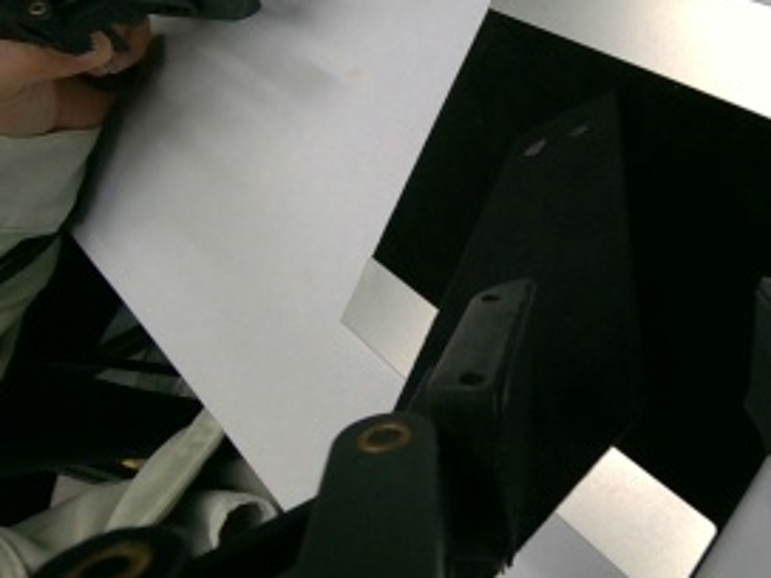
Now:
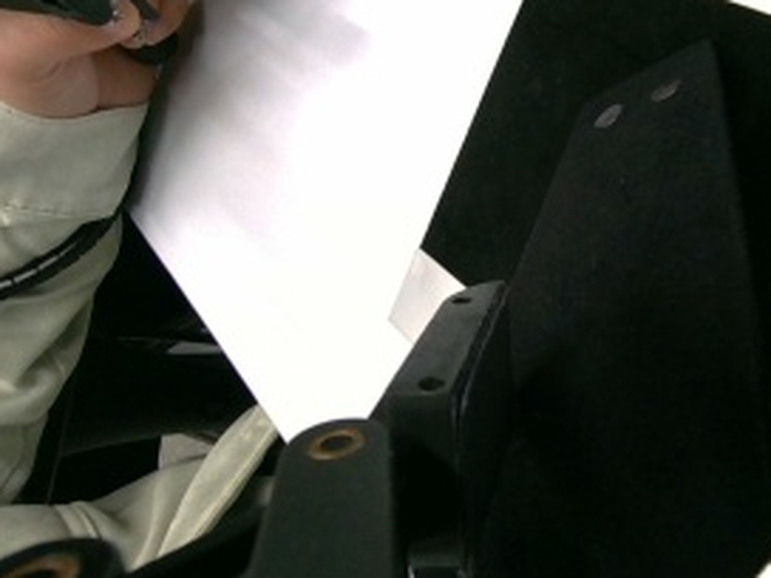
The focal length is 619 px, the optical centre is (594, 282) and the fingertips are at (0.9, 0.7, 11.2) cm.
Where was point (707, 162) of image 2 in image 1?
[608, 183]
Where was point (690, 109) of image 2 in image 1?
[597, 142]
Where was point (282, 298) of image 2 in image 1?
[233, 308]
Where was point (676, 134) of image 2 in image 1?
[586, 162]
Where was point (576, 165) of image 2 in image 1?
[508, 186]
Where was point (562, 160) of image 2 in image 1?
[498, 180]
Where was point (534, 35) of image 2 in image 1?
[476, 81]
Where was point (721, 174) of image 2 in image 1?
[618, 191]
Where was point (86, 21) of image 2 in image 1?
[64, 50]
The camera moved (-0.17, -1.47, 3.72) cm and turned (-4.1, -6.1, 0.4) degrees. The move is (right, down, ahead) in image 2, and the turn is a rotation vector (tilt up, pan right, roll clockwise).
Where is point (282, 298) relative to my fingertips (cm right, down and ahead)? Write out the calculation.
Match in image 1: (233, 308)
Lens distortion: small
Without the rotation = (233, 308) rotated by (4.1, 6.1, -0.4) degrees = (317, 266)
Shift in x = 317 - 282 = 35 px
Pixels from centre = 317 - 594 = -277 px
Depth = (focal length * move right - pixels from centre * move ahead) / shift = (619 * (-0.17) - (-277) * 3.72) / 35 = (-105.23 - (-1030.44)) / 35 = 925.21 / 35 = 26.4 cm
Right of the camera = (x - centre x) * depth / focal length = (282 - 594) * 26.4 / 619 = -13.3 cm
Down from the camera = (y - centre y) * depth / focal length = (298 - 282) * 26.4 / 619 = 0.7 cm
Offset = (right, down, depth) - fingertips = (-13.3, 0.7, 26.4) - (0.9, 0.7, 11.2) = (-14.2, 0.0, 15.2) cm
If I closed now, would that point be between the fingertips? no
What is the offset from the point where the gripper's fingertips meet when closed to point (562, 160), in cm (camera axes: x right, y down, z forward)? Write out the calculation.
Match in image 1: (498, 180)
Lens distortion: small
Without the rotation = (498, 180) rotated by (4.1, 6.1, -0.4) degrees = (563, 136)
Shift in y = 136 - 160 = -24 px
Pixels from centre = 136 - 282 = -146 px
Depth = (focal length * move down - pixels from centre * move ahead) / shift = (619 * (-1.47) - (-146) * 3.72) / (-24) = (-909.93 - (-543.12)) / (-24) = -366.81 / (-24) = 15.3 cm
Right of the camera = (x - centre x) * depth / focal length = (562 - 594) * 15.3 / 619 = -0.8 cm
Down from the camera = (y - centre y) * depth / focal length = (160 - 282) * 15.3 / 619 = -3.0 cm
Offset = (right, down, depth) - fingertips = (-0.8, -3.0, 15.3) - (0.9, 0.7, 11.2) = (-1.7, -3.7, 4.1) cm
If I closed now, would that point be between the fingertips? no
